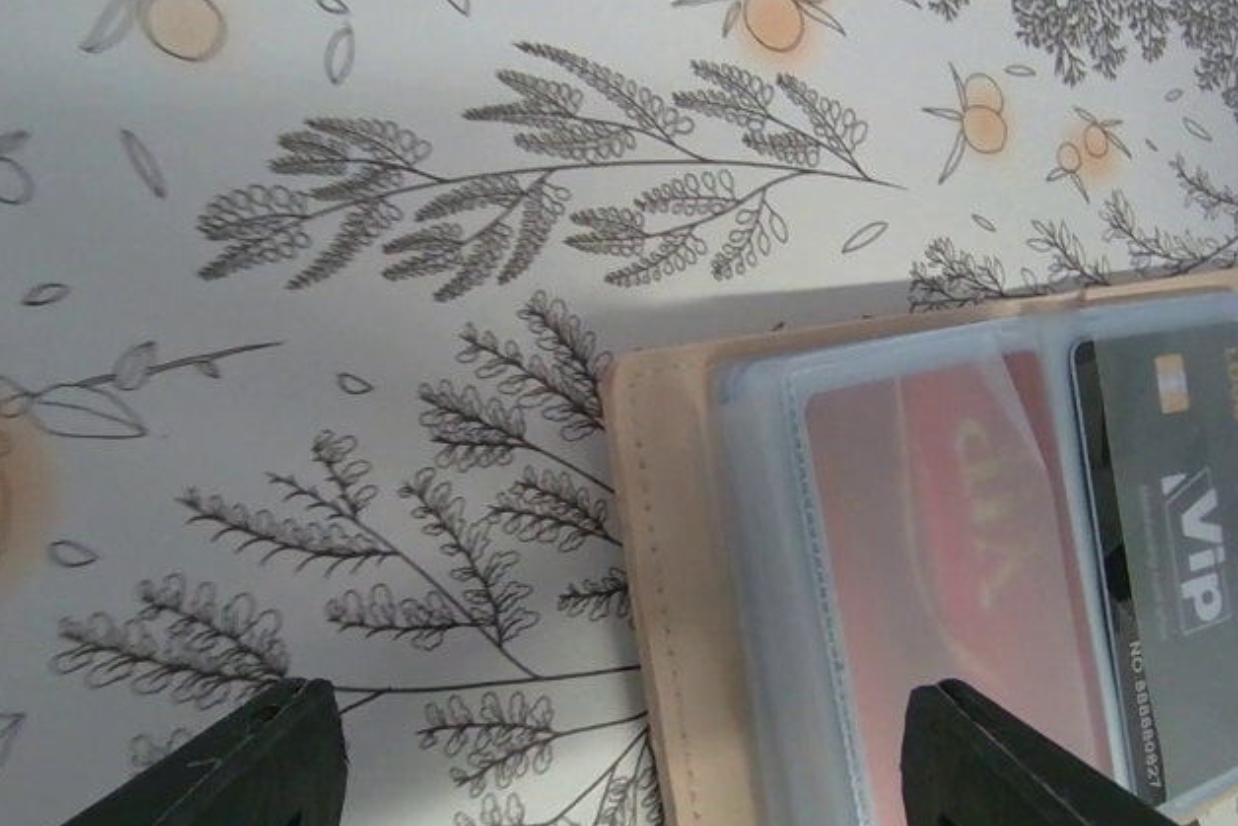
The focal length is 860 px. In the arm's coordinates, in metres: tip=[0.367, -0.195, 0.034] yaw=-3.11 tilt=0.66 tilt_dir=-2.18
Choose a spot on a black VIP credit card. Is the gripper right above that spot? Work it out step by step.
Black VIP credit card: pixel (1213, 698)
Where the gripper would land: (549, 680)
Offset right in the picture ≈ 0.132 m
Offset up in the picture ≈ -0.016 m
Picture right, in the arm's axes = (cos(yaw), sin(yaw)) = (cos(-3.11), sin(-3.11)) = (-1.000, -0.032)
Picture up, in the arm's axes = (-sin(yaw), cos(yaw)) = (0.032, -1.000)
Move = offset right × picture right + offset up × picture up = 0.132 × (-1.000, -0.032) + (-0.016) × (0.032, -1.000) = (-0.133, 0.012) m
Target = tip + move = (0.367, -0.195) + (-0.133, 0.012) = (0.234, -0.183) m
Distance to move = √((-0.133)² + 0.012²) = 0.134 m
Lined up (within 0.02 m)? 0.134 ≥ 0.02, so no
